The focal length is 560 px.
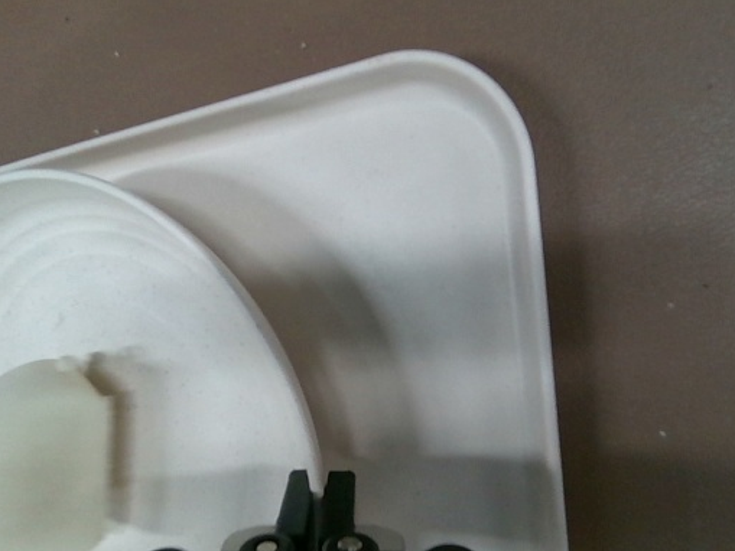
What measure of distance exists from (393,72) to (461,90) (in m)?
0.020

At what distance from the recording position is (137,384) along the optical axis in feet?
0.632

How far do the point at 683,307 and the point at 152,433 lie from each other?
169mm

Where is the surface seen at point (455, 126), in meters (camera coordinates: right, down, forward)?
(0.023, -0.039, 0.150)

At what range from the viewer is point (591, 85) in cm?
14.1

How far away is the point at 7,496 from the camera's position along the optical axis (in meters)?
0.169

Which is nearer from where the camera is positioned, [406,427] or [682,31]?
[682,31]

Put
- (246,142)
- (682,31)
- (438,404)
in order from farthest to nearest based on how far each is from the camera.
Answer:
(246,142), (438,404), (682,31)

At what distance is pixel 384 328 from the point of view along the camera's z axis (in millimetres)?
162

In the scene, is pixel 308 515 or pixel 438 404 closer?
pixel 308 515

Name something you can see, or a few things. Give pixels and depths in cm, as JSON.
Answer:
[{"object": "bun", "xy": [32, 463], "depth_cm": 17.4}, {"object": "plate", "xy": [169, 312], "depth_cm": 18.3}, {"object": "tray", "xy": [458, 240], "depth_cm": 15.2}]

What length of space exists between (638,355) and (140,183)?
0.165 m

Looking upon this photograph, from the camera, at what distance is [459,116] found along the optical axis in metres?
0.149

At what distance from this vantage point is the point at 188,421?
18.7 centimetres

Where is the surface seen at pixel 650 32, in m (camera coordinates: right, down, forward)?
(0.067, -0.058, 0.135)

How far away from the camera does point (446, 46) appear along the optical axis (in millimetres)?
154

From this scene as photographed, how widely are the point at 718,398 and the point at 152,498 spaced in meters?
0.180

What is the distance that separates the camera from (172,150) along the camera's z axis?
0.616ft
